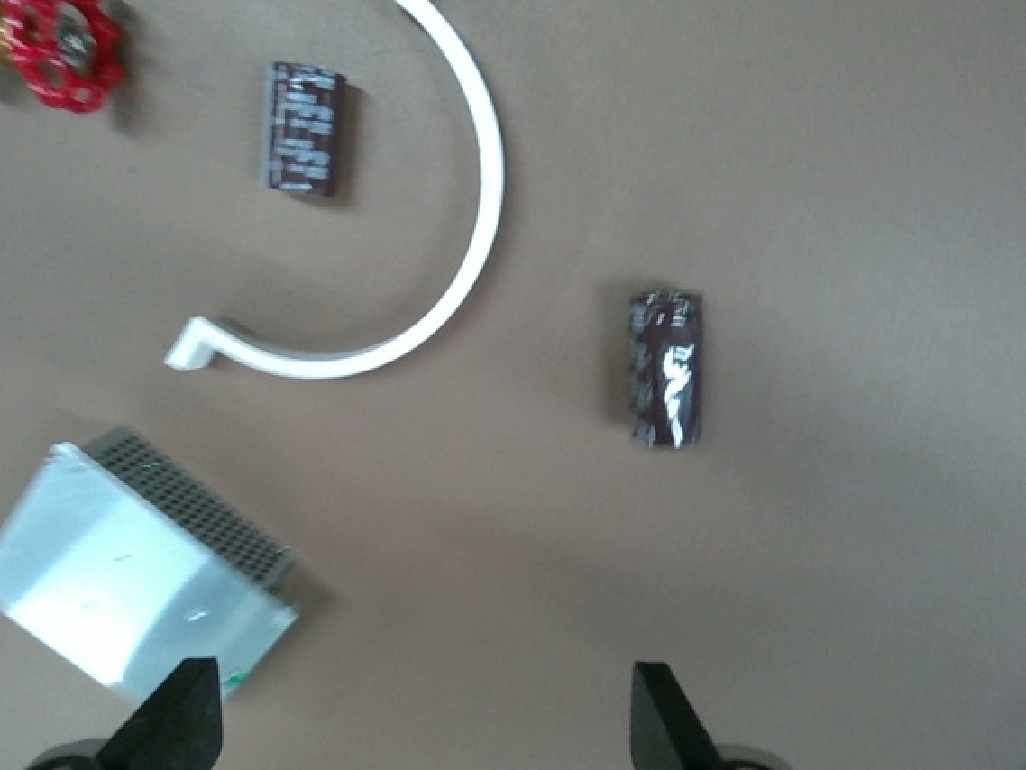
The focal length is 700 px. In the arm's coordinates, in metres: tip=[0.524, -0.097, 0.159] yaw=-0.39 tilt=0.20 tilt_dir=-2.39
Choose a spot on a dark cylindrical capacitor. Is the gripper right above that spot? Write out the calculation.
Dark cylindrical capacitor: pixel (666, 323)
Spot straight below the gripper: (478, 469)
Error right in the picture ~ 0.078 m
Error up in the picture ~ 0.070 m
Picture right, in the arm's axes = (cos(yaw), sin(yaw)) = (cos(-0.39), sin(-0.39)) = (0.925, -0.380)
Picture up, in the arm's axes = (-sin(yaw), cos(yaw)) = (0.380, 0.925)
Move = error right * picture right + error up * picture up = 0.078 * (0.925, -0.380) + 0.070 * (0.380, 0.925) = (0.099, 0.035) m
Target = tip + move = (0.524, -0.097) + (0.099, 0.035) = (0.623, -0.062) m
Distance to move = sqrt(0.099**2 + 0.035**2) = 0.105 m
Lined up (within 0.02 m)? 0.105 >= 0.02, so no
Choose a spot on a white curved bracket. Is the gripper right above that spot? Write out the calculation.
White curved bracket: pixel (204, 336)
Spot straight below the gripper: (478, 469)
Error right in the picture ~ -0.115 m
Error up in the picture ~ 0.066 m
Picture right, in the arm's axes = (cos(yaw), sin(yaw)) = (cos(-0.39), sin(-0.39)) = (0.925, -0.380)
Picture up, in the arm's axes = (-sin(yaw), cos(yaw)) = (0.380, 0.925)
Move = error right * picture right + error up * picture up = -0.115 * (0.925, -0.380) + 0.066 * (0.380, 0.925) = (-0.081, 0.105) m
Target = tip + move = (0.524, -0.097) + (-0.081, 0.105) = (0.443, 0.008) m
Distance to move = sqrt((-0.081)**2 + 0.105**2) = 0.133 m
Lined up (within 0.02 m)? 0.133 >= 0.02, so no
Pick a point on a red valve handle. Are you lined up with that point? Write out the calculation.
Red valve handle: pixel (69, 85)
Spot straight below the gripper: (478, 469)
Error right in the picture ~ -0.149 m
Error up in the picture ~ 0.163 m
Picture right, in the arm's axes = (cos(yaw), sin(yaw)) = (cos(-0.39), sin(-0.39)) = (0.925, -0.380)
Picture up, in the arm's axes = (-sin(yaw), cos(yaw)) = (0.380, 0.925)
Move = error right * picture right + error up * picture up = -0.149 * (0.925, -0.380) + 0.163 * (0.380, 0.925) = (-0.076, 0.207) m
Target = tip + move = (0.524, -0.097) + (-0.076, 0.207) = (0.448, 0.110) m
Distance to move = sqrt((-0.076)**2 + 0.207**2) = 0.221 m
Lined up (within 0.02 m)? 0.221 >= 0.02, so no
